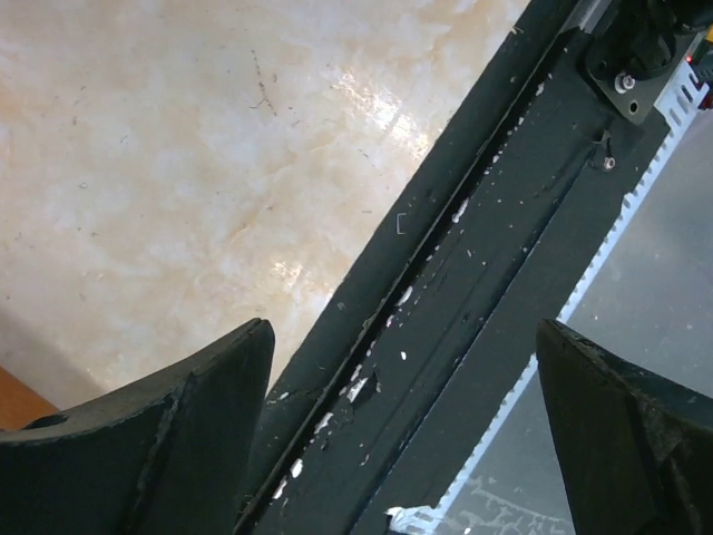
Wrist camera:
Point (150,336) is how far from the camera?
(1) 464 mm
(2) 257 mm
2
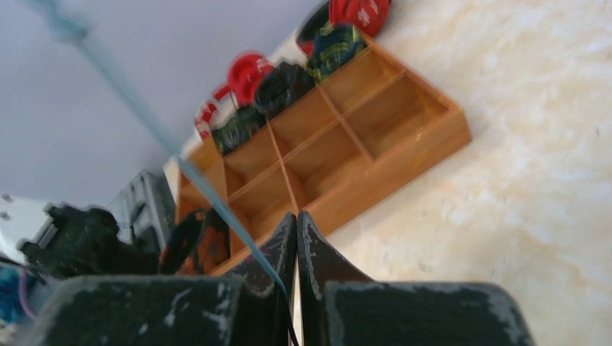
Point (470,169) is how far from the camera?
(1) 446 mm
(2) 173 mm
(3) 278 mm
3
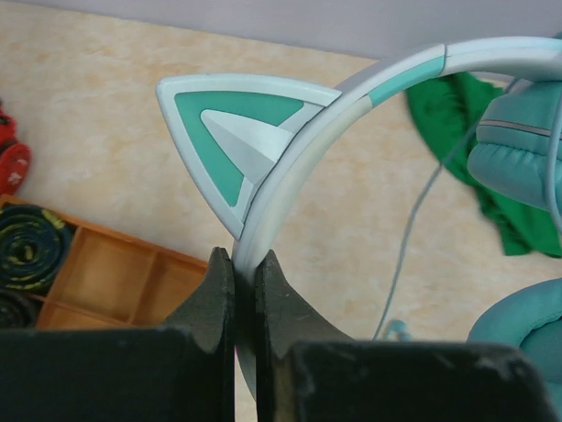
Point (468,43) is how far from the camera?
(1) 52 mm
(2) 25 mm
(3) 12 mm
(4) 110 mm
4
